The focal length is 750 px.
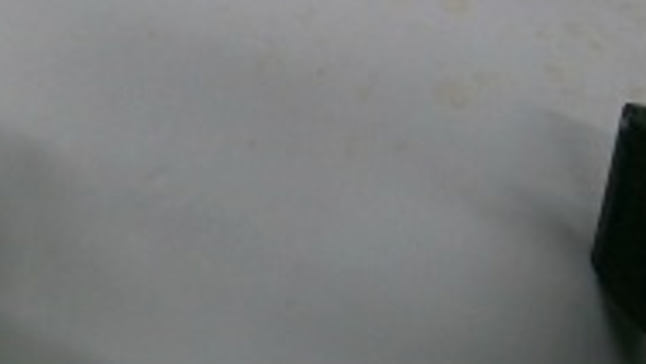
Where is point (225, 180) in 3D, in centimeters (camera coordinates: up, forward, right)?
(0.0, 10.5, -1.4)

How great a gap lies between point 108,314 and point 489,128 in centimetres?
6.0

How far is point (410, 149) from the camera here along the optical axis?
0.362 feet

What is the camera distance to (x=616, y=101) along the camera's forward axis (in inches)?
4.66

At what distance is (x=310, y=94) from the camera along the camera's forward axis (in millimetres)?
111

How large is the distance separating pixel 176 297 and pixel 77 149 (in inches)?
1.01

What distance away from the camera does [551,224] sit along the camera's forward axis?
10.9 centimetres

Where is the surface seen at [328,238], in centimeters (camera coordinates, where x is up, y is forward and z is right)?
(-0.8, 10.4, 0.0)

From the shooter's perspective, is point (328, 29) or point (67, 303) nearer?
point (67, 303)

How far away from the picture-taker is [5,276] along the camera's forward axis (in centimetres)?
9.5

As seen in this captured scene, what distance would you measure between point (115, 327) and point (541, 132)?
2.63 inches

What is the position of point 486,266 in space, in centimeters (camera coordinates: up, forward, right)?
(-1.1, 10.6, 2.1)

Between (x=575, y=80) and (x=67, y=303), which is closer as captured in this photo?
(x=67, y=303)

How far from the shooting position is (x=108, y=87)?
0.107 meters

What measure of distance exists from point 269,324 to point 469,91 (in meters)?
0.046

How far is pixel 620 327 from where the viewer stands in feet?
0.345

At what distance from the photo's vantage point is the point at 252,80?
0.111m

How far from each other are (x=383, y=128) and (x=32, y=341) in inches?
2.22

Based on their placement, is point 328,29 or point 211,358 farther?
point 328,29

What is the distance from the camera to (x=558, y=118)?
11.6 cm

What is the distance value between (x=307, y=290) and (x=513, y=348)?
27 millimetres
